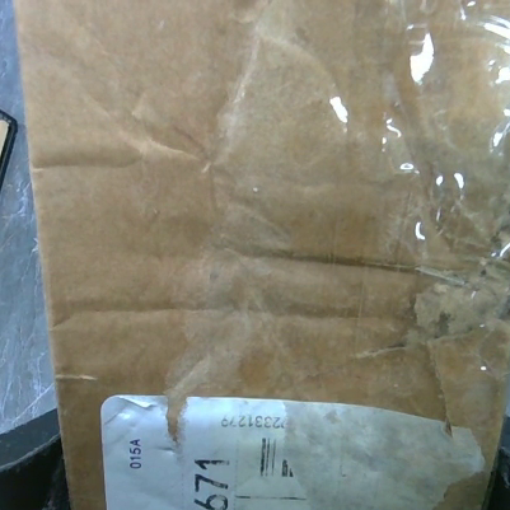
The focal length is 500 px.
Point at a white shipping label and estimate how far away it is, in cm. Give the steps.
Location: (276, 496)
Edges: (107, 503), (435, 503)
Span in the image = 435 - 107 = 328 px
Real span ≈ 5.3 cm
Depth = focal length * real span / span in the image = 500 * 5.3 / 328 = 8.1 cm
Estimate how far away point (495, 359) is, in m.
0.073
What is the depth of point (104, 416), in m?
0.075
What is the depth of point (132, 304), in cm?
7.0
